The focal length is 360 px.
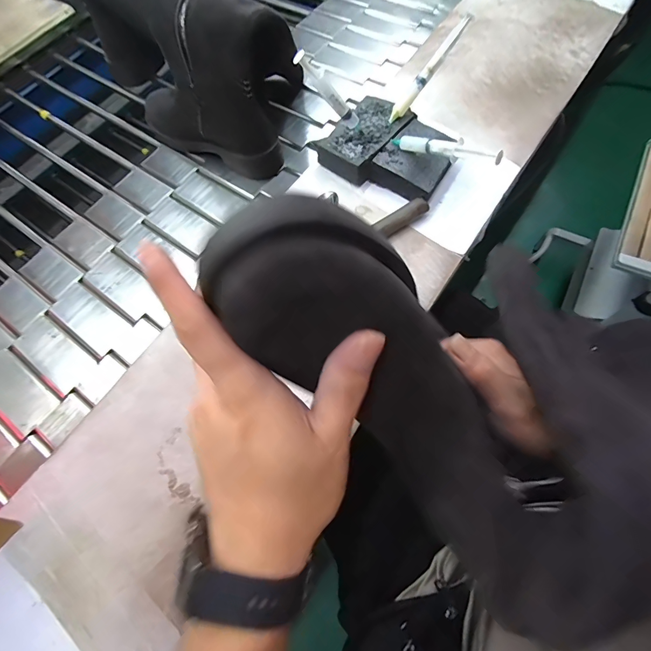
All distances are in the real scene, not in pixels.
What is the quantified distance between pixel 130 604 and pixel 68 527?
0.319 feet

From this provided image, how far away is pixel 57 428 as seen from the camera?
0.446 meters

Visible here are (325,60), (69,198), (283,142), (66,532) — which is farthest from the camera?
(69,198)

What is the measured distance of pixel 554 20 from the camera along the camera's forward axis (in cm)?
59.1

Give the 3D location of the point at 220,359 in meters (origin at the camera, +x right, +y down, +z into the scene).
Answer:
(-0.048, 0.015, 0.166)

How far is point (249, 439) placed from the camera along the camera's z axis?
168 mm

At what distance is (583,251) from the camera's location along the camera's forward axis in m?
1.156

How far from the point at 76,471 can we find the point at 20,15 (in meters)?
0.952

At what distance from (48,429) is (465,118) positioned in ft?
2.303

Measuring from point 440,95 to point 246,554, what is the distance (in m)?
0.627

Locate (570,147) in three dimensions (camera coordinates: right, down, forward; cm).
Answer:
(96.5, -70.1, 142.4)

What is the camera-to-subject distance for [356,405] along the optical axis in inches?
6.87

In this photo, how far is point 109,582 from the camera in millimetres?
334

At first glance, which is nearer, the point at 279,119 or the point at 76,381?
the point at 76,381

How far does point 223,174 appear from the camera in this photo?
59.8 centimetres

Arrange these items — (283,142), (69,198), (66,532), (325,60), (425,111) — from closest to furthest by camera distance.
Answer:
(66,532) → (425,111) → (283,142) → (325,60) → (69,198)

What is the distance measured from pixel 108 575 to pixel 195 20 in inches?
23.96

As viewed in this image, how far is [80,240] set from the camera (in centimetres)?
56.3

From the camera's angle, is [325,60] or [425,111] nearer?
[425,111]

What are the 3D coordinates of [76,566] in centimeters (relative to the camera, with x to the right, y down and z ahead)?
(-23.5, 22.7, 34.1)

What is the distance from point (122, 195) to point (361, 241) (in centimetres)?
57.8

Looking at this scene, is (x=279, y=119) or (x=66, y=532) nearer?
(x=66, y=532)

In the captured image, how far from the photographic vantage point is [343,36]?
2.383 ft
